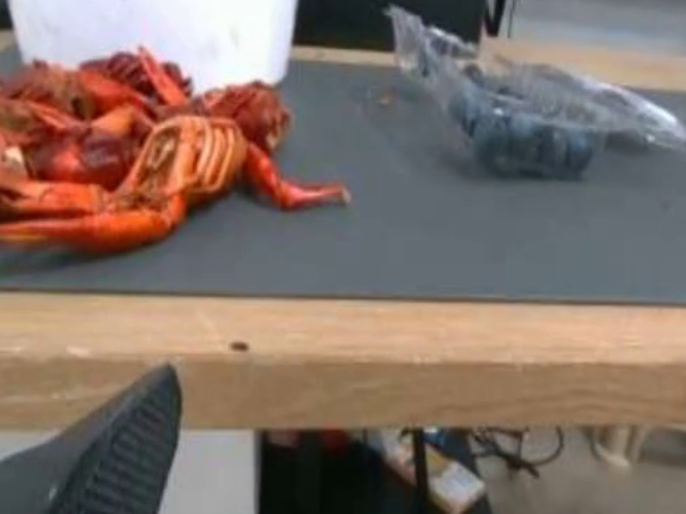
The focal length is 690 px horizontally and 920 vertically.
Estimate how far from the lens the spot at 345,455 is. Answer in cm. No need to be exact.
136 centimeters
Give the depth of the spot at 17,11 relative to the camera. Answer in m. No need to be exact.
0.47 meters
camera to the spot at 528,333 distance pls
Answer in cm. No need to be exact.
25 centimeters
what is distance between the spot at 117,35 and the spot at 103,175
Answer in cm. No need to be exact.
15 centimeters
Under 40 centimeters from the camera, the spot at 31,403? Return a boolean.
true
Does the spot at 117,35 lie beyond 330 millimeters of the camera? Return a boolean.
true
